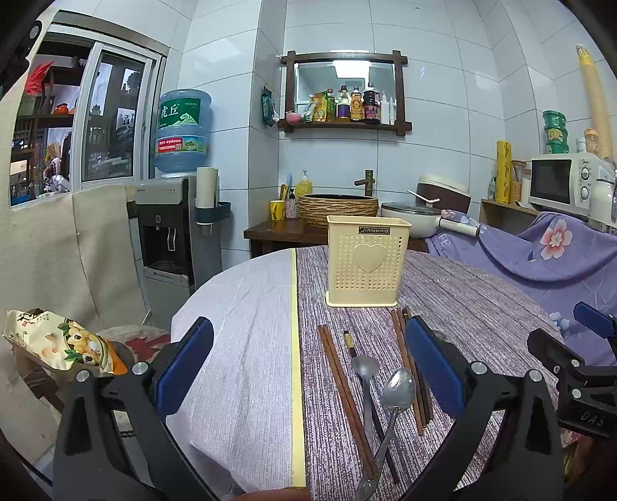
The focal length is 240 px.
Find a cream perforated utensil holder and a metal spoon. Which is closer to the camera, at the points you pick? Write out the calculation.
Cream perforated utensil holder: pixel (367, 249), depth ≈ 38.5 cm
Metal spoon: pixel (397, 397), depth ≈ 19.9 cm
Compare the depths: 19.9 < 38.5
Closer to the camera: metal spoon
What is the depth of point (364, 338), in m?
0.329
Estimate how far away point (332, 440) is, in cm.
16.8
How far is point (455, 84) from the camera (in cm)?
100.3
